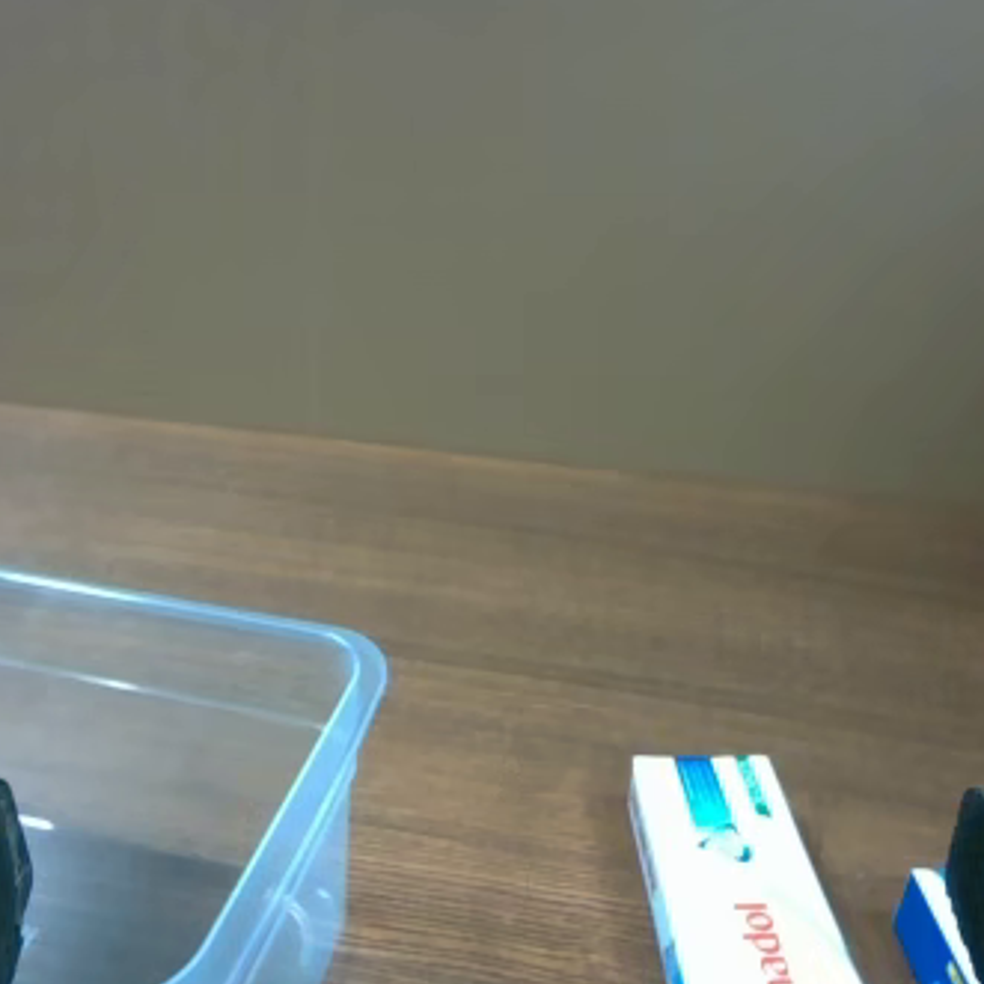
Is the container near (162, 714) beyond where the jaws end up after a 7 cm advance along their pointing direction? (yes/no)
Yes
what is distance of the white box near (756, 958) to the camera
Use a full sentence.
Along the camera's viewing axis, the white box near (756, 958) is 27.9 cm out.
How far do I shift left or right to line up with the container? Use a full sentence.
Measured sideways from the fingers, the position of the container is 11.2 cm to the left.
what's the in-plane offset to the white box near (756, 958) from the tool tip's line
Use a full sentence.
Depth aside, aligning with the white box near (756, 958) needs a move of 7.0 cm to the right and 17.2 cm down.
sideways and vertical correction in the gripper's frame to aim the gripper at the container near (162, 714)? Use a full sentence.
The sideways and vertical offset from the gripper's axis to the container near (162, 714) is 11.2 cm to the left and 12.3 cm down.
